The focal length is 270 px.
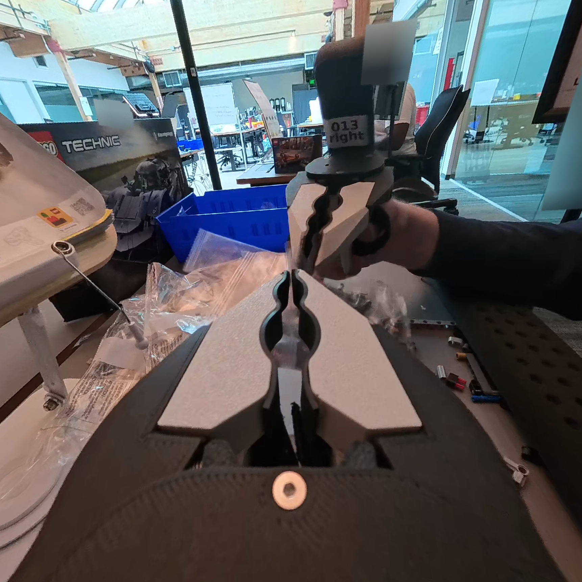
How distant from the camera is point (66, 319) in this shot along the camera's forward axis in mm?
430

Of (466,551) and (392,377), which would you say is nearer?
(466,551)

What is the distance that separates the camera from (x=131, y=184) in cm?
50.3

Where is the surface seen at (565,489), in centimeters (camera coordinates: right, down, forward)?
(19.0, 13.8, 18.3)

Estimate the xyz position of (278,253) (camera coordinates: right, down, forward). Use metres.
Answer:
(-0.017, -0.048, 0.362)

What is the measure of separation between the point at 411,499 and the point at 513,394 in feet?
0.889

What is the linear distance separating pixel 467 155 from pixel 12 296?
4959mm

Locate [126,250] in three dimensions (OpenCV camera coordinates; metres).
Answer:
(-0.293, -0.071, 0.488)

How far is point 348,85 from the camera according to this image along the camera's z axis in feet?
0.730

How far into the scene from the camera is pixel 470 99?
11.989 feet

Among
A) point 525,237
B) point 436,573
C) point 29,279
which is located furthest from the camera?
point 525,237

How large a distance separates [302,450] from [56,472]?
20.4 centimetres

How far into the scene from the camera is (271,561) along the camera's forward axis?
0.130ft

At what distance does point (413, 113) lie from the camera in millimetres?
1725

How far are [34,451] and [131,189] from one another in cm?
43.0

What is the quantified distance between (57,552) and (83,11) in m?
7.799

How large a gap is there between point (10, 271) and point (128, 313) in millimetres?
208

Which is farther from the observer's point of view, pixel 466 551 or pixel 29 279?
pixel 29 279

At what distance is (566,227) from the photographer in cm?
33.3

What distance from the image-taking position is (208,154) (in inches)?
58.62

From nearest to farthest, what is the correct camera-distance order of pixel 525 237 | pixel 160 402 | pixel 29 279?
pixel 160 402 → pixel 29 279 → pixel 525 237

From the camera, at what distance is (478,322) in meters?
0.317

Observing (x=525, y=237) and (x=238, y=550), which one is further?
(x=525, y=237)
